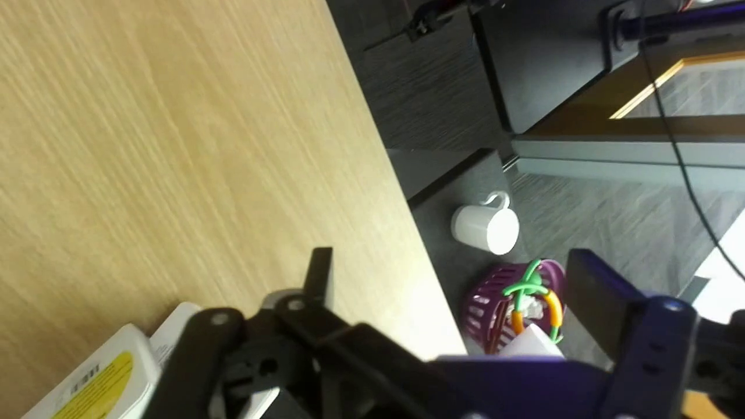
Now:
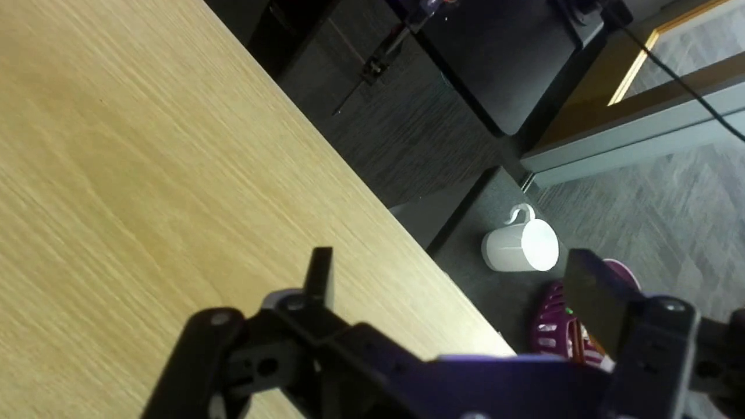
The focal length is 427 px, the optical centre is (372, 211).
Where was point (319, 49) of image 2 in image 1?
out of view
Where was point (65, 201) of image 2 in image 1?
[127, 80]
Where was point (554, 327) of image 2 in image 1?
[487, 301]
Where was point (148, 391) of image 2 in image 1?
[160, 263]
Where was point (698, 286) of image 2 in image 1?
hidden
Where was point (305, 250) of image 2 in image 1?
[315, 184]
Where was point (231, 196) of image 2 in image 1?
[268, 118]
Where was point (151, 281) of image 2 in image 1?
[183, 174]
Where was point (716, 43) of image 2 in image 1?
[731, 89]
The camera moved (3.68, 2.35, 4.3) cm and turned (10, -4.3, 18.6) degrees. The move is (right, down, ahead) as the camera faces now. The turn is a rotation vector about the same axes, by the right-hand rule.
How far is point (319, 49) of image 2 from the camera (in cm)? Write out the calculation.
In image 1: out of view, so can't triangulate
Depth ≈ 129.4 cm
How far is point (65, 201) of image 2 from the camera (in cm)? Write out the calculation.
In image 1: (127, 80)
Lens distortion: small
Without the rotation = (127, 80) rotated by (-10, 4.3, -18.6) degrees = (157, 234)
Parallax in x = 157 − 65 = 92 px
Pixels from centre = 157 − 372 = -215 px
Depth = (focal length × move right − pixels from centre × move ahead) ÷ parallax = (427 × 3.68 − (-215) × 4.3) ÷ 92 = (1571.36 − (-924.5)) ÷ 92 = 2495.86 ÷ 92 = 27.1 cm
